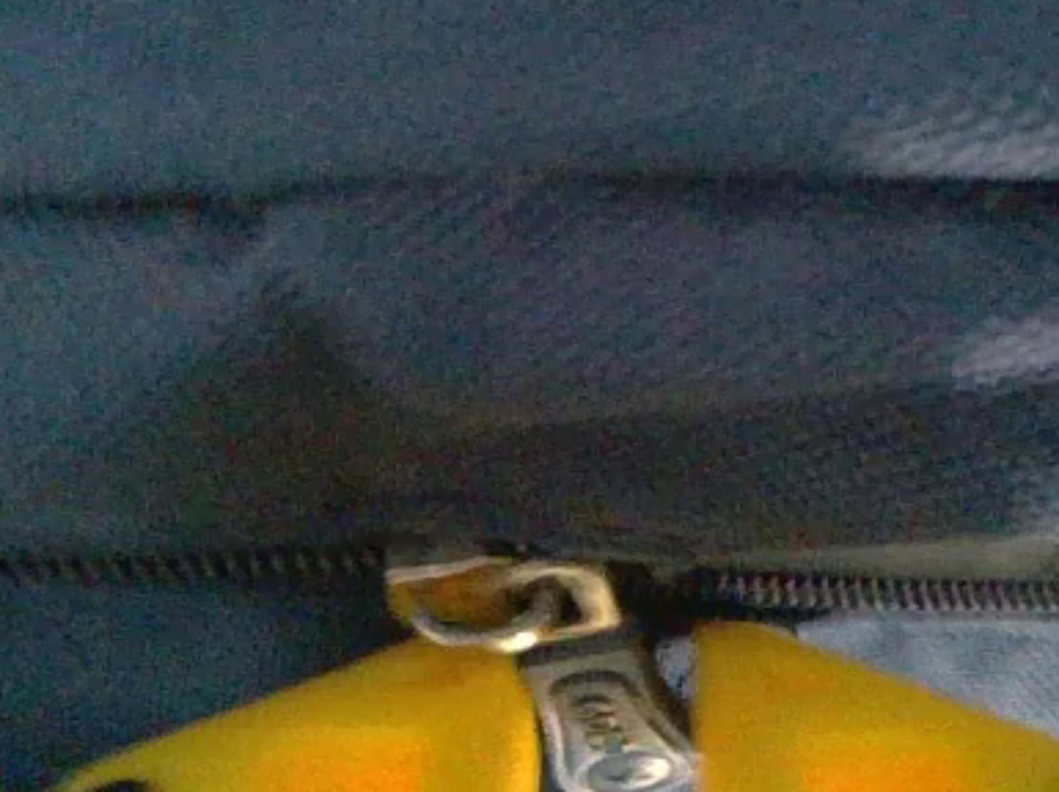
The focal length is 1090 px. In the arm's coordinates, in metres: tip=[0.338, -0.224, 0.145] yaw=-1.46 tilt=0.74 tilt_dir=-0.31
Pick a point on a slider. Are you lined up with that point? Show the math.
Slider: pixel (490, 600)
Going straight down, the gripper lands at: (612, 673)
Error right in the image ≈ -0.011 m
Error up in the image ≈ 0.006 m
Image right, in the arm's axes = (cos(yaw), sin(yaw)) = (cos(-1.46), sin(-1.46)) = (0.111, -0.994)
Image up, in the arm's axes = (-sin(yaw), cos(yaw)) = (0.994, 0.111)
Move = error right × image right + error up × image up = -0.011 × (0.111, -0.994) + 0.006 × (0.994, 0.111) = (0.005, 0.012) m
New position = tip + move = (0.338, -0.224) + (0.005, 0.012) = (0.343, -0.212) m
Distance to move = √(0.005² + 0.012²) = 0.013 m
Lined up (within 0.02 m)? 0.013 < 0.02, so yes
